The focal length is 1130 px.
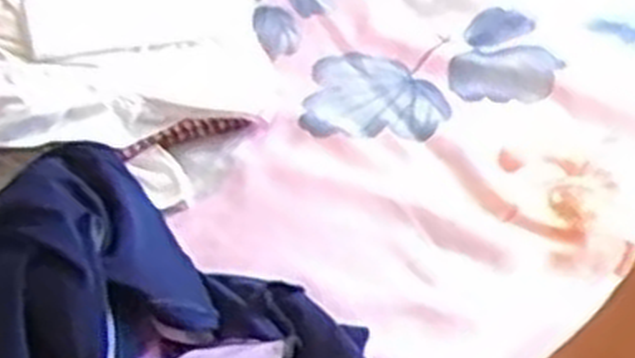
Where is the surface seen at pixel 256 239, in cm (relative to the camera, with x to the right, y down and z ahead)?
(-3.6, 3.6, 66.3)

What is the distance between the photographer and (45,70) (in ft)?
2.211

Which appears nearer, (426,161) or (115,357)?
(115,357)

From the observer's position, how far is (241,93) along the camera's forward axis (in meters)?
0.732

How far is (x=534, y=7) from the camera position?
2.558 ft

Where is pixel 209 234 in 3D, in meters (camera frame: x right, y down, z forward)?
(-0.064, 0.033, 0.669)

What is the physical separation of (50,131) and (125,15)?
3.90 inches

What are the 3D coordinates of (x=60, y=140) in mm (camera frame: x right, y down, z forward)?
(-156, -24, 678)

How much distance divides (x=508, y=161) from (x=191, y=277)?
0.209m

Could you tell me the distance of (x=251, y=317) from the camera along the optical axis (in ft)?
1.970

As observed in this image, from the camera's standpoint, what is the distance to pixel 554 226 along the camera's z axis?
643 mm

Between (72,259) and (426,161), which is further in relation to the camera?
(426,161)

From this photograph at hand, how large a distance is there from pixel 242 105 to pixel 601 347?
0.389 meters

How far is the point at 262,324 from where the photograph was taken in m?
0.598

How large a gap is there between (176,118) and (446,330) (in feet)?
0.754

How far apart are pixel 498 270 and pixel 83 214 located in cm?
22.8

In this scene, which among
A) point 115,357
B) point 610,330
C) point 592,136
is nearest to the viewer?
point 610,330

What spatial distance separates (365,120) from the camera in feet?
2.376

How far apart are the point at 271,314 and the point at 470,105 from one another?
0.208 m

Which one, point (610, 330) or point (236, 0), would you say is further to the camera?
point (236, 0)

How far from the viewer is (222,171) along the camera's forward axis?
0.705 m

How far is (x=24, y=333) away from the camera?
1.825ft

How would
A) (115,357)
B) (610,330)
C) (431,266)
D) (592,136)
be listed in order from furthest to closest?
1. (592,136)
2. (431,266)
3. (115,357)
4. (610,330)
